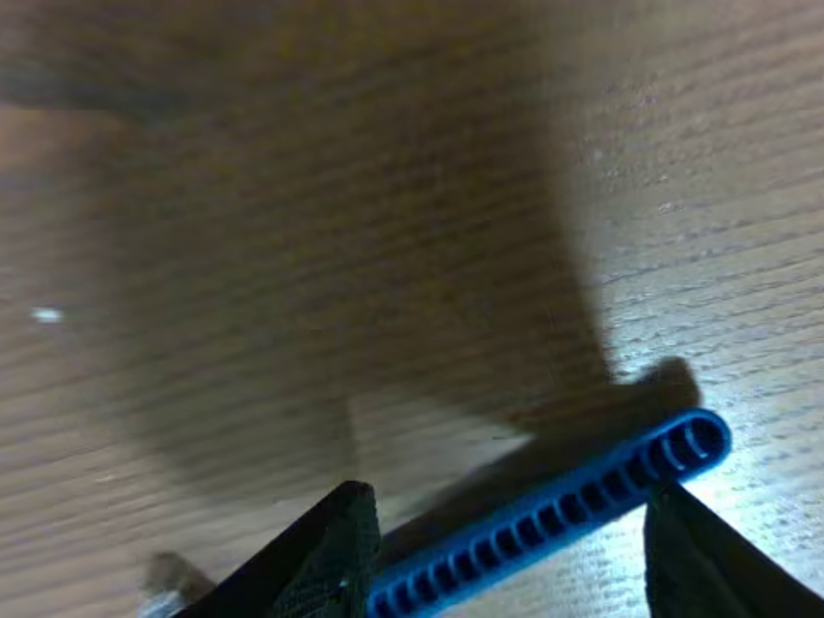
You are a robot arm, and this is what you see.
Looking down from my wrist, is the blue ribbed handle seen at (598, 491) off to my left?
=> no
